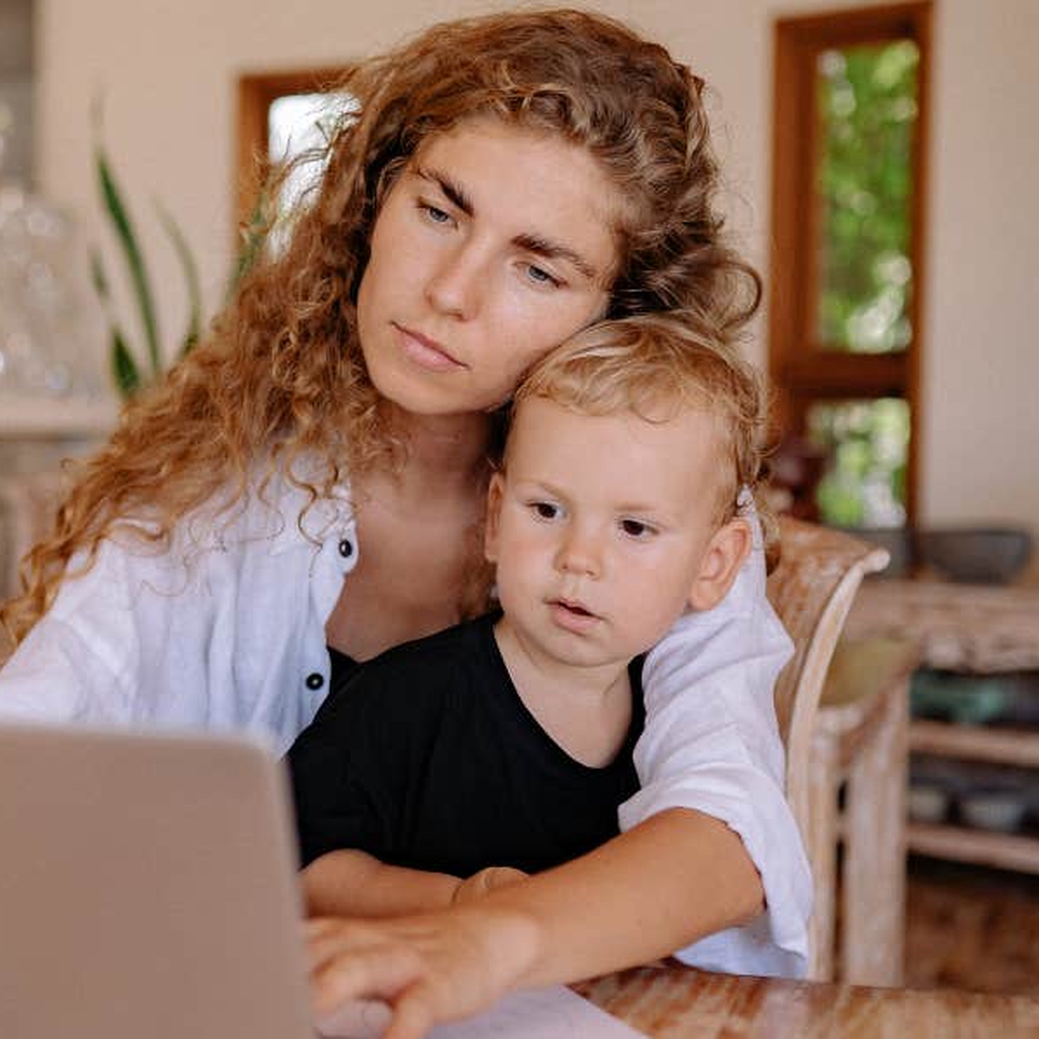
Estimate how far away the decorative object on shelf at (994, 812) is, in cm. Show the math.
Opposite edges: (958, 806), (1027, 813)
Actual size ~ 14.9 cm
Size in pixels = sqrt((1027 - 958)**2 + (813 - 806)**2) = 69 px
Focal length ~ 1600 px
Distance from the camera = focal length * actual size / size in pixels = 1600 * 14.9 / 69 = 345.5 cm
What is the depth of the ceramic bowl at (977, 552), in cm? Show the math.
Opposite edges: (920, 551), (1034, 551)
Actual size ~ 24.9 cm
Size in pixels = 1034 - 920 = 114 px
Distance from the camera = focal length * actual size / size in pixels = 1600 * 24.9 / 114 = 349.5 cm
